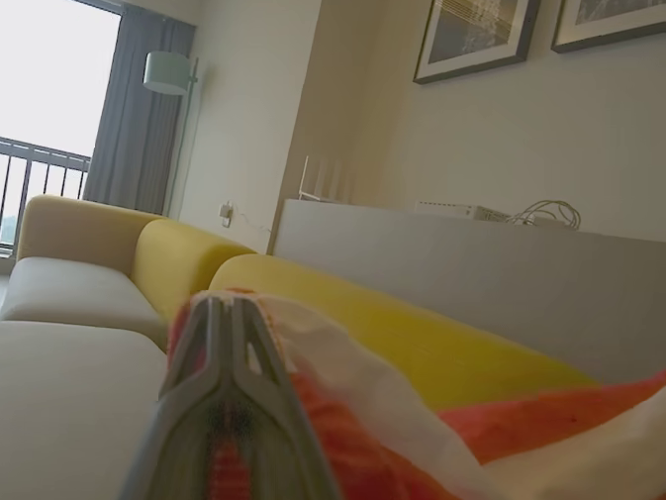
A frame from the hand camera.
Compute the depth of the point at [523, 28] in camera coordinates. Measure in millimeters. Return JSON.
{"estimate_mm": 1470}
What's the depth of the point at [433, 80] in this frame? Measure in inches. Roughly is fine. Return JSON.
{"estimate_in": 68}
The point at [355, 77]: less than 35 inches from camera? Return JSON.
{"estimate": false}
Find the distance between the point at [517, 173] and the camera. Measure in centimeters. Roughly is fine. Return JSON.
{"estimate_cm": 141}
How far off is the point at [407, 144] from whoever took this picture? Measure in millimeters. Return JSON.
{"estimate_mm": 1749}
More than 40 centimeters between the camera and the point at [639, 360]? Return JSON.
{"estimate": true}
